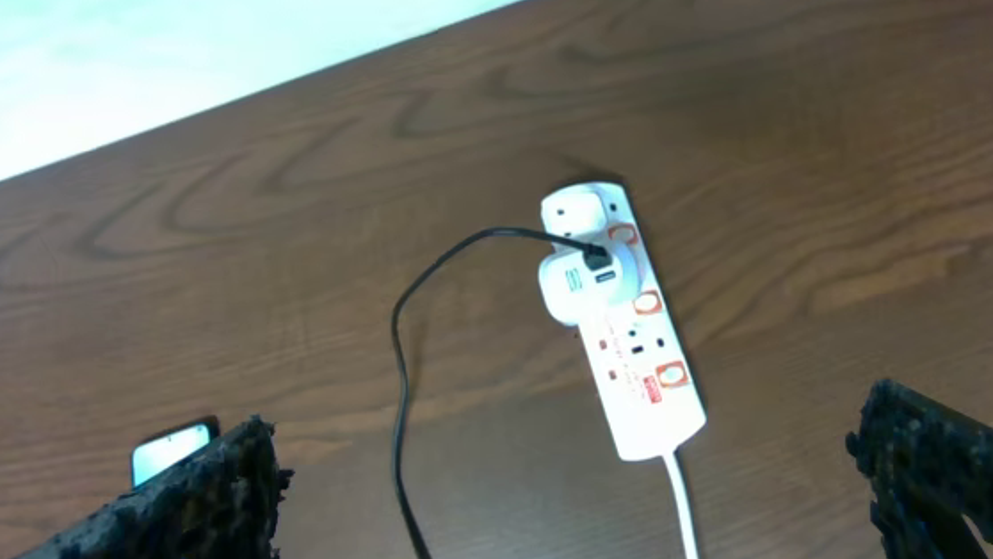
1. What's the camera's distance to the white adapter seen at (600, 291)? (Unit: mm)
401 mm
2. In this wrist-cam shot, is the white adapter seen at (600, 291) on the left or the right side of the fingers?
right
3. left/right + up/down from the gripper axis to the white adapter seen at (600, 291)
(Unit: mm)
right: 36 mm; down: 126 mm
